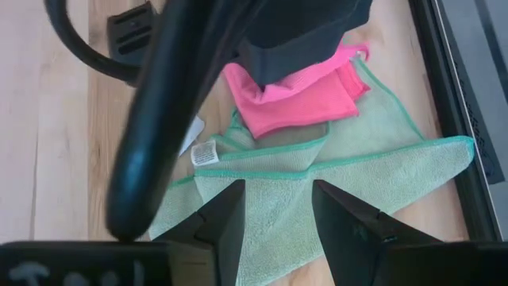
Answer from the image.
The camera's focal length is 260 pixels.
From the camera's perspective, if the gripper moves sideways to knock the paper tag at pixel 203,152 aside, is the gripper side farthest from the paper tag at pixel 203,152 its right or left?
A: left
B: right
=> B
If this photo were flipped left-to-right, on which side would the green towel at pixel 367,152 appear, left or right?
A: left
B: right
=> A
